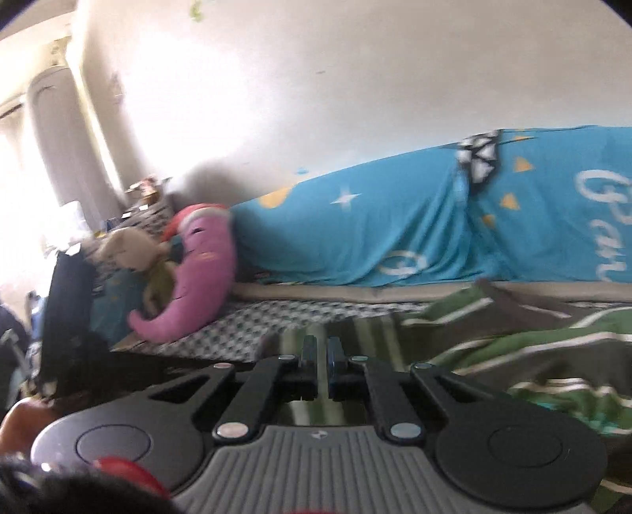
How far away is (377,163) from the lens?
392mm

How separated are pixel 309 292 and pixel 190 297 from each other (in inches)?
8.98

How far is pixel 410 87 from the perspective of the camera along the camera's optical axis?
362 millimetres

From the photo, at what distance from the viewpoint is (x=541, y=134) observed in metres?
0.23

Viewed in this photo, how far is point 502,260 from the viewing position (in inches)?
11.93

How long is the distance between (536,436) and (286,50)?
61.3 centimetres

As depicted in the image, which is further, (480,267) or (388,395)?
(480,267)

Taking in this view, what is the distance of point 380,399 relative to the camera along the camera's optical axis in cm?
6.9

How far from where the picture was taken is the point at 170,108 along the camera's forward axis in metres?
0.71

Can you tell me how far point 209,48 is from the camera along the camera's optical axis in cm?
52.2

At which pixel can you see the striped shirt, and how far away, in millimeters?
(513, 348), 206 millimeters

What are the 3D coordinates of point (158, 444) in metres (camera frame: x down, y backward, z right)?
(0.035, -0.047, -0.033)

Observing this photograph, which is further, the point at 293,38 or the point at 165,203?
the point at 165,203

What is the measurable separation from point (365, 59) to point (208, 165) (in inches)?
20.37

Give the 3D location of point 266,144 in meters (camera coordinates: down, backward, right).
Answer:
(-0.281, -0.586, -0.116)

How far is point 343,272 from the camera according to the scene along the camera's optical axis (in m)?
0.47

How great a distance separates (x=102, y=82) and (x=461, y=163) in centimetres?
159.4

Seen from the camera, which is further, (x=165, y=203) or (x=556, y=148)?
(x=165, y=203)
